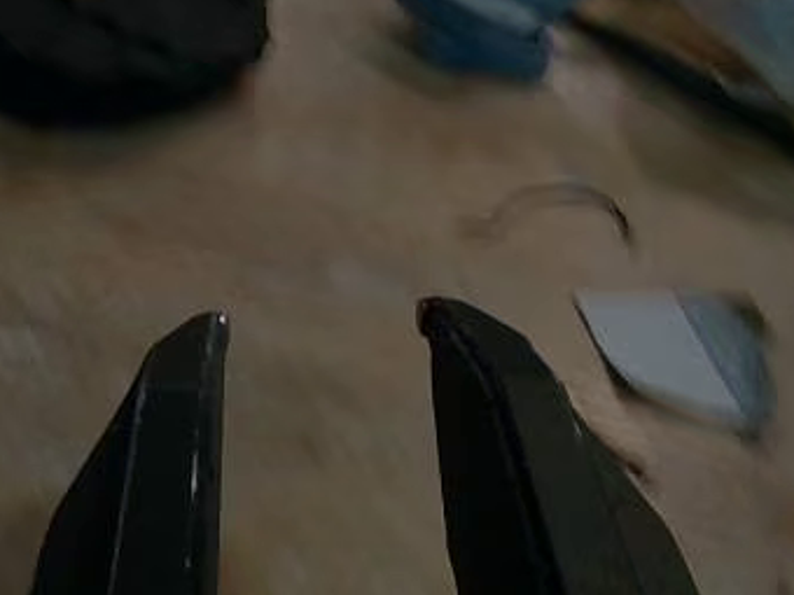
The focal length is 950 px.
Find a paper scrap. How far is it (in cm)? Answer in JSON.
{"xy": [683, 351], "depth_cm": 19.6}
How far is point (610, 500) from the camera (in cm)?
7.4
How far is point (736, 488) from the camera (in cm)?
16.7
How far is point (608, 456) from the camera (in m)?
0.080
